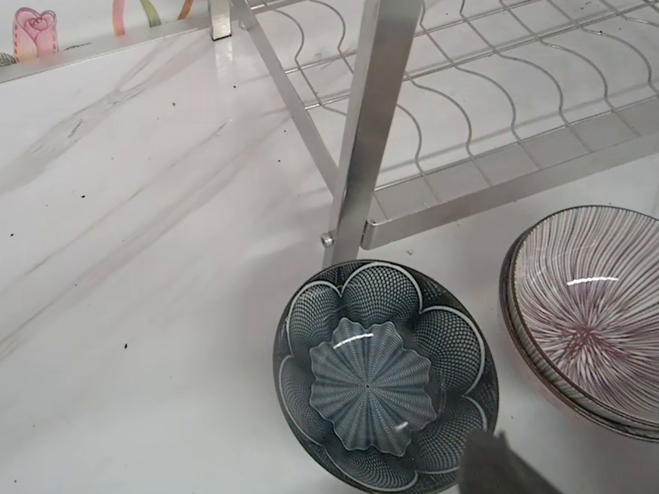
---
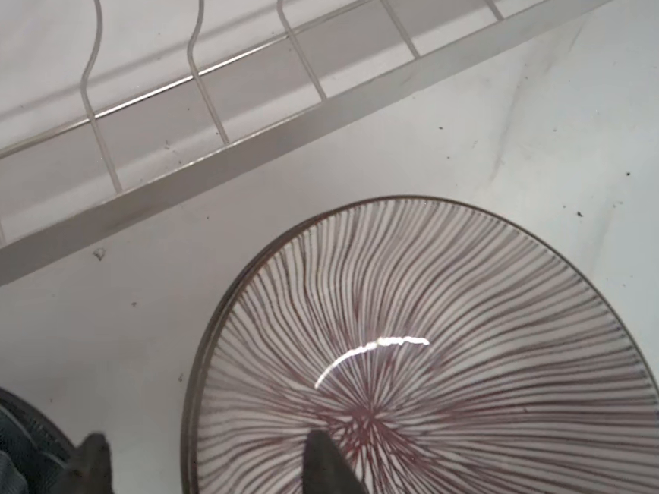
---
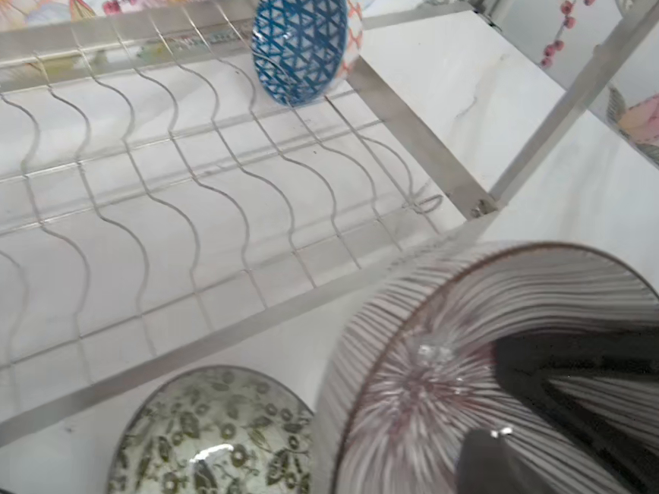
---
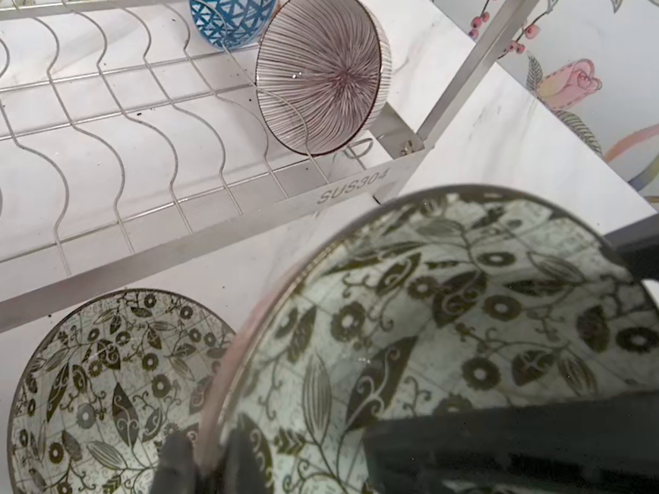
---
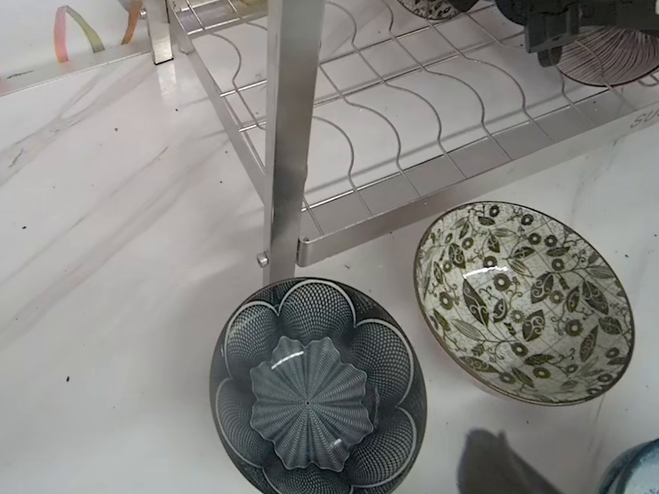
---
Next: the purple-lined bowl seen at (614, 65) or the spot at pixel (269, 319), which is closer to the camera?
the spot at pixel (269, 319)
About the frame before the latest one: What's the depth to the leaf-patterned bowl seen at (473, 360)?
14.2 cm
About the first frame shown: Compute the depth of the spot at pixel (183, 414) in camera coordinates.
32.5 cm
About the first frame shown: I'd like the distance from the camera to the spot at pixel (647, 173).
45.2 cm
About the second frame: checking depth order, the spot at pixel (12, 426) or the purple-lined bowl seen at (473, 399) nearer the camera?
the spot at pixel (12, 426)
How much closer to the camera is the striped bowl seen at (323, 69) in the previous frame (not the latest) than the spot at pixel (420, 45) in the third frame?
22.5 cm
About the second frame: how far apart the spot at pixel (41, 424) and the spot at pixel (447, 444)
12.5 cm
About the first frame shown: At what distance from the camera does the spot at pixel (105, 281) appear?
35.6 cm
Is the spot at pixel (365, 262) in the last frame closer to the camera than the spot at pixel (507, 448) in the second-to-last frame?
no
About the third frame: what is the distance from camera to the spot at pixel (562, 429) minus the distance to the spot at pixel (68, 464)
-9.5 cm
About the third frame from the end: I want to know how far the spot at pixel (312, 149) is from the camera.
47.8 cm
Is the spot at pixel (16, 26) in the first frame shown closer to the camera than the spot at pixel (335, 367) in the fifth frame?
no
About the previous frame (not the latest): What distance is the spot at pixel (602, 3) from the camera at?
63.9 cm
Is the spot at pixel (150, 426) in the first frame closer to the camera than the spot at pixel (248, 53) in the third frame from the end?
yes
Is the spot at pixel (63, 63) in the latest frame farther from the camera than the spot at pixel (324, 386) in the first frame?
yes
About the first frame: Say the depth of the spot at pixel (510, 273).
31.9 cm
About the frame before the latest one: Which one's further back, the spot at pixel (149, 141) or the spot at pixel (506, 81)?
the spot at pixel (506, 81)
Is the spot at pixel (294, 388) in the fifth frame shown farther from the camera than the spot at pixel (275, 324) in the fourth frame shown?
yes
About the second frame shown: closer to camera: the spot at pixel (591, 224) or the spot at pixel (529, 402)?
the spot at pixel (529, 402)
